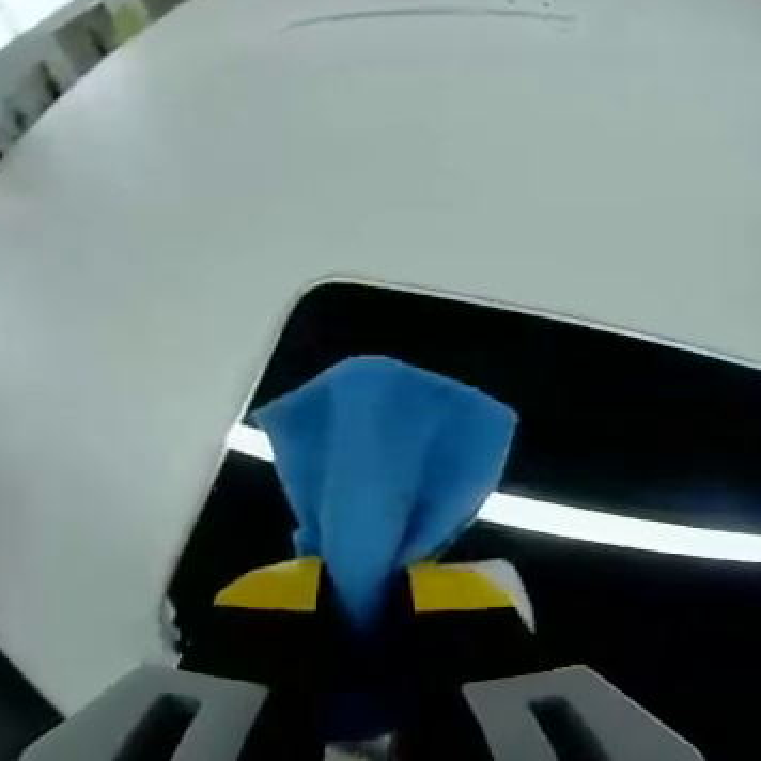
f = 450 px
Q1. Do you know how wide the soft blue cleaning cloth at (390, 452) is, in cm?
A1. I'd estimate 5.7 cm.

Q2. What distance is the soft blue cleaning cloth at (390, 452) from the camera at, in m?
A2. I'd estimate 0.108 m.

